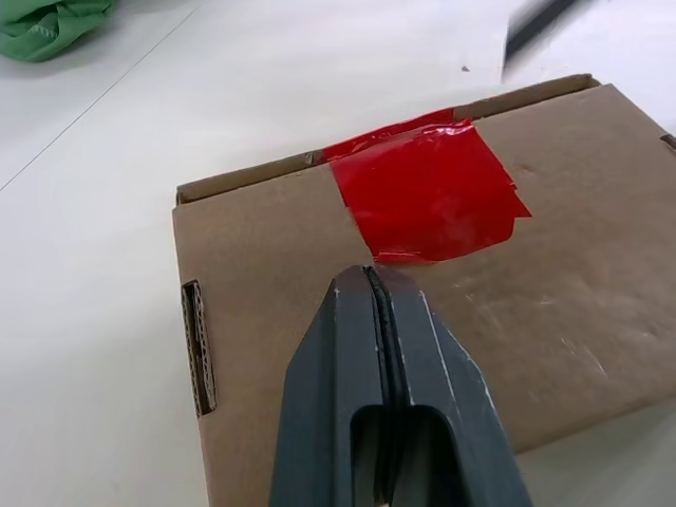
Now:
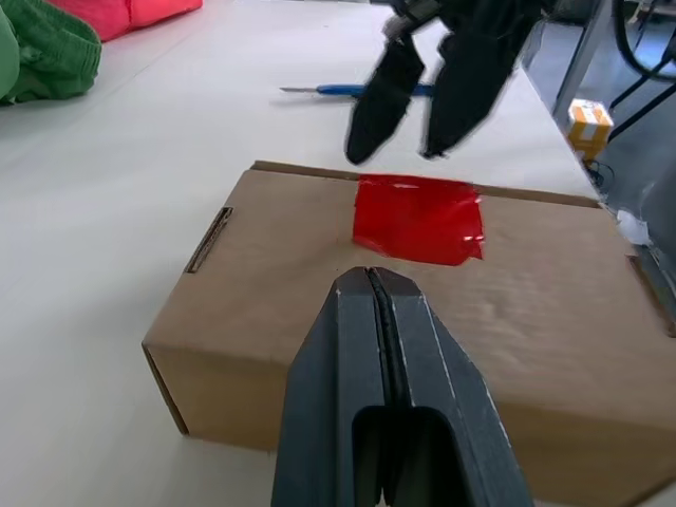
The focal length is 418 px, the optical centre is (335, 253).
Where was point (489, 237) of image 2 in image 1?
moved
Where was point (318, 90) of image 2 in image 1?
out of view
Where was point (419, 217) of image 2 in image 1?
moved
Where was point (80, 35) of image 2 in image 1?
out of view
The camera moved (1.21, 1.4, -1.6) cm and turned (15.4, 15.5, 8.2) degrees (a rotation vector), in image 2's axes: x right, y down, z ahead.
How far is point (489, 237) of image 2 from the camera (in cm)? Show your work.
In image 1: it moved, so can't triangulate
Estimated depth ≈ 13.5 cm
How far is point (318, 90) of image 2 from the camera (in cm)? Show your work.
In image 1: out of view, so can't triangulate
Estimated depth ≈ 36.3 cm
